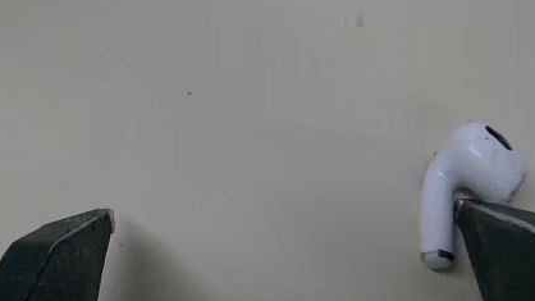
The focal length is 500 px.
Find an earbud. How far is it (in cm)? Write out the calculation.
Location: (461, 185)
Edges: (420, 232), (506, 141)
Size in pixels = √((506 − 420)² + (232 − 141)²) = 125 px
Real size ≈ 2.5 cm
Distance from the camera = focal length × real size / size in pixels = 500 × 2.5 / 125 = 10.0 cm
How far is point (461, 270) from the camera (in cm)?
9.9
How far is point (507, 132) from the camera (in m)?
0.104
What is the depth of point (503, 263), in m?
0.082
